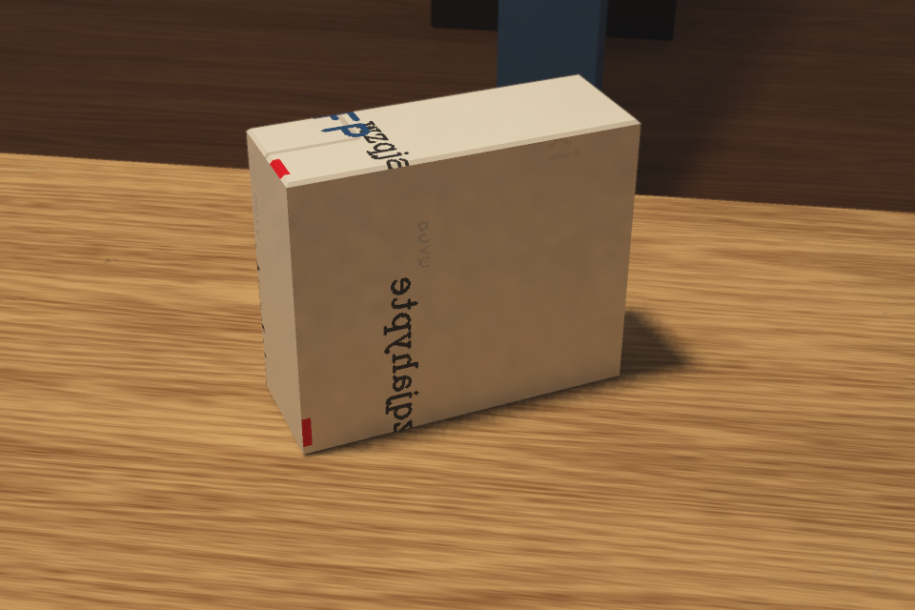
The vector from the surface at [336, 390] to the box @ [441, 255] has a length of 4 cm.
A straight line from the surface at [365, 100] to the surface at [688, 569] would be 180 cm long.
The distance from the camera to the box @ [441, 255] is 31 cm.
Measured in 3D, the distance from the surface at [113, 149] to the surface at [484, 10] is 69 cm.
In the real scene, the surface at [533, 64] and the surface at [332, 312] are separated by 105 cm, point to point.
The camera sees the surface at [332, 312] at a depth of 30 cm.
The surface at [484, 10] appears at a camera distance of 226 cm.
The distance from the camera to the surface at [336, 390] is 31 cm.
